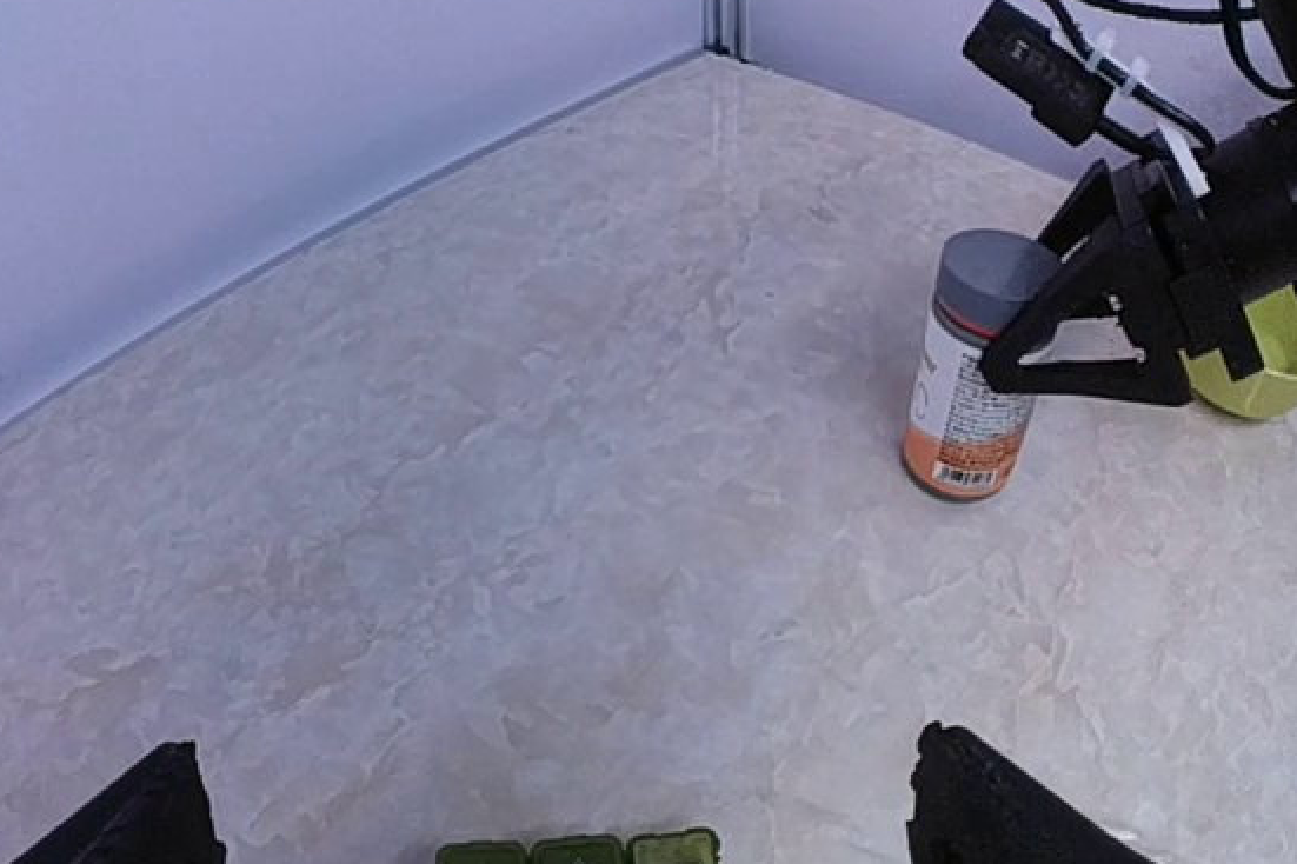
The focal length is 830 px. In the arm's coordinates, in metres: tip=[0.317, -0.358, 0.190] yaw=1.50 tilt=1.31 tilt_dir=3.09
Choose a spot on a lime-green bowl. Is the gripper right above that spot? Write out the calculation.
Lime-green bowl: pixel (1272, 391)
Going straight down, the gripper lands: below the image
Offset right in the image ≈ 0.349 m
Offset up in the image ≈ 0.185 m
Image right, in the arm's axes = (cos(yaw), sin(yaw)) = (cos(1.50), sin(1.50)) = (0.071, 0.997)
Image up, in the arm's axes = (-sin(yaw), cos(yaw)) = (-0.997, 0.071)
Move = offset right × image right + offset up × image up = 0.349 × (0.071, 0.997) + 0.185 × (-0.997, 0.071) = (-0.160, 0.361) m
Target = tip + move = (0.317, -0.358) + (-0.160, 0.361) = (0.157, 0.003) m
Length of the move = √((-0.160)² + 0.361²) = 0.395 m
Lined up (within 0.02 m)? 0.395 ≥ 0.02, so no
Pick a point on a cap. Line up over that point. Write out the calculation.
Cap: pixel (989, 274)
Going straight down, the gripper lands: below the image
Offset right in the image ≈ 0.158 m
Offset up in the image ≈ 0.196 m
Image right, in the arm's axes = (cos(yaw), sin(yaw)) = (cos(1.50), sin(1.50)) = (0.071, 0.997)
Image up, in the arm's axes = (-sin(yaw), cos(yaw)) = (-0.997, 0.071)
Move = offset right × image right + offset up × image up = 0.158 × (0.071, 0.997) + 0.196 × (-0.997, 0.071) = (-0.184, 0.171) m
Target = tip + move = (0.317, -0.358) + (-0.184, 0.171) = (0.133, -0.187) m
Length of the move = √((-0.184)² + 0.171²) = 0.251 m
Lined up to begin with (within 0.02 m)? 0.251 ≥ 0.02, so no
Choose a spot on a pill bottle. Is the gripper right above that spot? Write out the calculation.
Pill bottle: pixel (963, 436)
Going straight down, the gripper lands: below the image
Offset right in the image ≈ 0.155 m
Offset up in the image ≈ 0.177 m
Image right, in the arm's axes = (cos(yaw), sin(yaw)) = (cos(1.50), sin(1.50)) = (0.071, 0.997)
Image up, in the arm's axes = (-sin(yaw), cos(yaw)) = (-0.997, 0.071)
Move = offset right × image right + offset up × image up = 0.155 × (0.071, 0.997) + 0.177 × (-0.997, 0.071) = (-0.165, 0.167) m
Target = tip + move = (0.317, -0.358) + (-0.165, 0.167) = (0.152, -0.191) m
Length of the move = √((-0.165)² + 0.167²) = 0.235 m
Lined up (within 0.02 m)? 0.235 ≥ 0.02, so no
